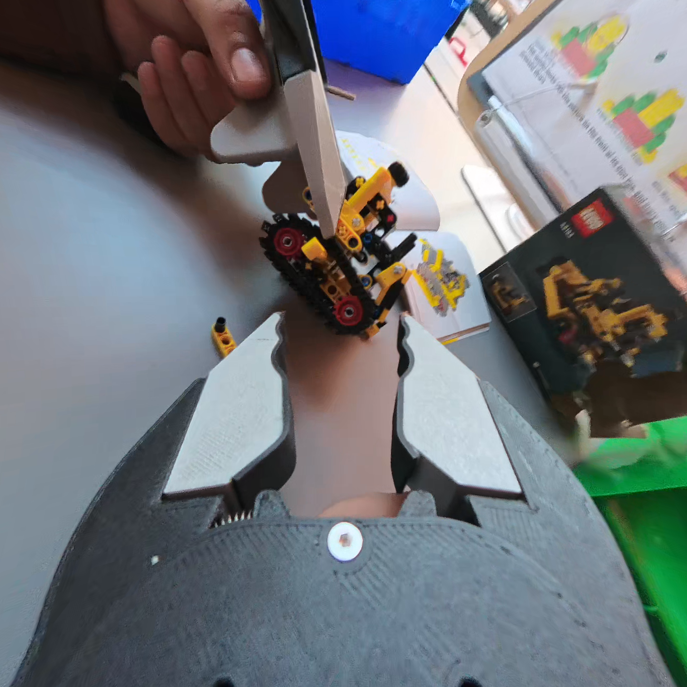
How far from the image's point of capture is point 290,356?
17.9 cm

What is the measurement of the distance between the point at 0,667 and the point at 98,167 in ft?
0.73

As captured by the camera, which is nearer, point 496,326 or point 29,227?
point 29,227

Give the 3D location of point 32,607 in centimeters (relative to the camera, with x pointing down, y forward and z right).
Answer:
(9.0, 9.8, -10.6)

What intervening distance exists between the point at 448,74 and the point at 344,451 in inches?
27.47

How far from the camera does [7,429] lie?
0.11 metres

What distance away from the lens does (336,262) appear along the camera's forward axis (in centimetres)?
14.2

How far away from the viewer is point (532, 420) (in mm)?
264

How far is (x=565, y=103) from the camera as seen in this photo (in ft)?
0.92

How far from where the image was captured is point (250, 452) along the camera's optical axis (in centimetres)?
6.9

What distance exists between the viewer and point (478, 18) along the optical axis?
60.74 inches

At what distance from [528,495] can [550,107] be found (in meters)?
0.39

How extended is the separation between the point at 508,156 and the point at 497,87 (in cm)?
8.2

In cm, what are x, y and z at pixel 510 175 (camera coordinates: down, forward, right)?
(-17.2, 29.5, 17.1)

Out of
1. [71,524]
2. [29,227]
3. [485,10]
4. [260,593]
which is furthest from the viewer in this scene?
[485,10]

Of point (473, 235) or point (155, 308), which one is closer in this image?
point (155, 308)

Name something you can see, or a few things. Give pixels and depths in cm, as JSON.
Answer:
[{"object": "blue bin", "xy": [371, 33], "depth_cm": 33.8}, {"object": "green bin", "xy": [650, 520], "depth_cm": 28.6}, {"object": "model", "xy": [327, 267], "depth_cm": 15.0}, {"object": "dark Lego box", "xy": [594, 297], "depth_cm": 23.1}, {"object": "black pin", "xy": [221, 323], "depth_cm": 15.5}]

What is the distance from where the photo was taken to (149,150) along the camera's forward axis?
0.622 ft
